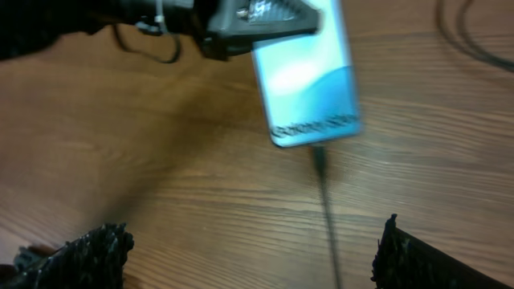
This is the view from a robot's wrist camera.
In the camera's picture, would you move the gripper up or down to point at the phone?
Go up.

For the next grasp on the phone, shift left or shift right?
Right, as far as I can tell.

Please estimate how far the phone lies ahead of the gripper tips along its pointing axis.
Around 15.1 cm to go.

